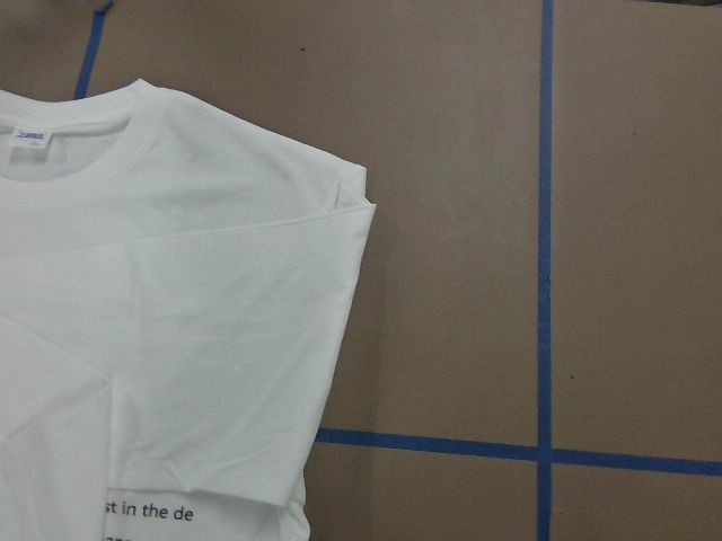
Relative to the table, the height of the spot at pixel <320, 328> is 0.016m.
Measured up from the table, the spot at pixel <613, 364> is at 0.000m.
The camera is 0.398m above the table.
